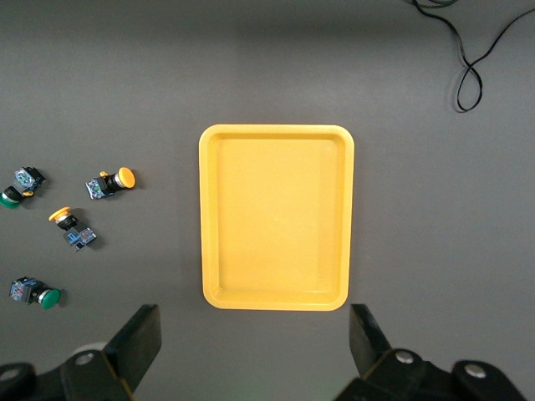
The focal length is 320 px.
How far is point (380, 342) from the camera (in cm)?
11.5
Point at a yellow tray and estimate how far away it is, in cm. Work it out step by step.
Pixel: (276, 216)
Opposite edges: (276, 124), (276, 310)
Apparent span = 310 − 124 = 186 px
Real span ≈ 33.7 cm
Distance from the camera = focal length × real span / apparent span = 320 × 33.7 / 186 = 58.0 cm
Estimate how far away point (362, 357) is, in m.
0.127
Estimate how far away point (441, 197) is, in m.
0.583
